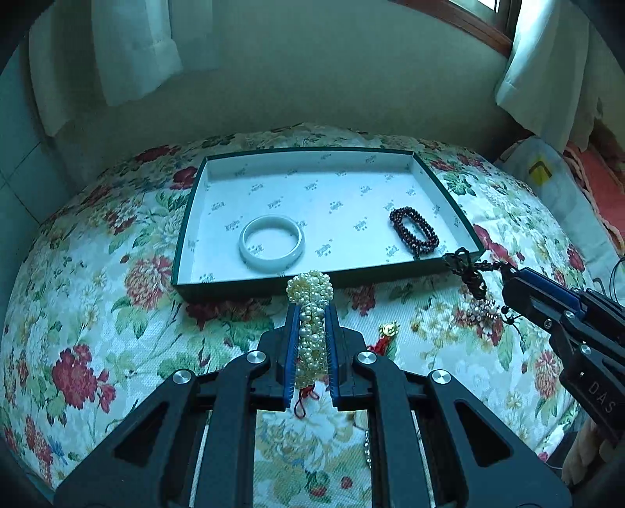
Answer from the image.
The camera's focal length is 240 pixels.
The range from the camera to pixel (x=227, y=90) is 40.9 centimetres.
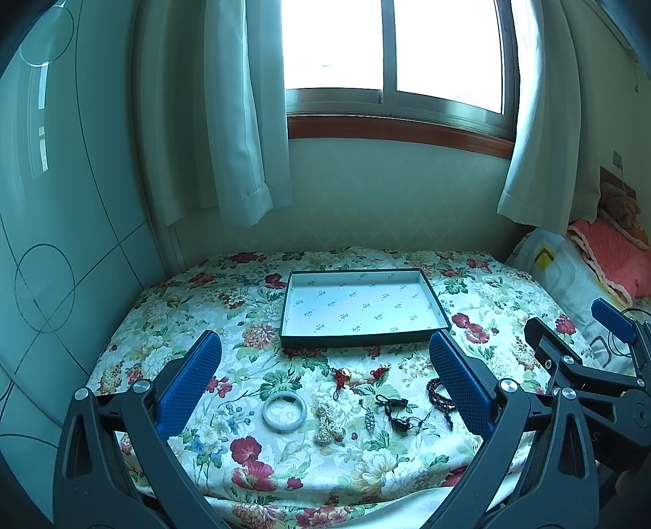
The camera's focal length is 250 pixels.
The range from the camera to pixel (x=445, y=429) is 28.7 centimetres.
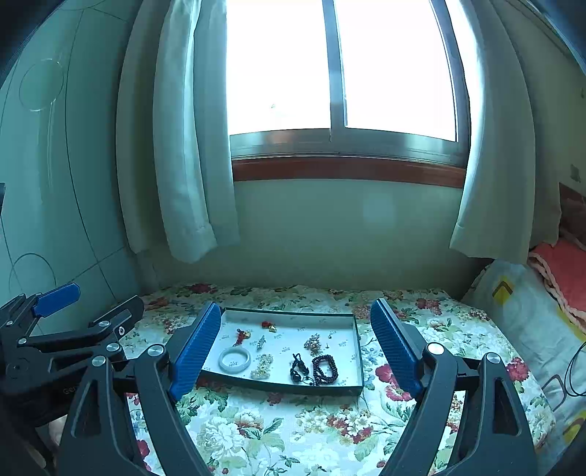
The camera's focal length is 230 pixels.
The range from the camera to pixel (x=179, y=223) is 52.2 centimetres.
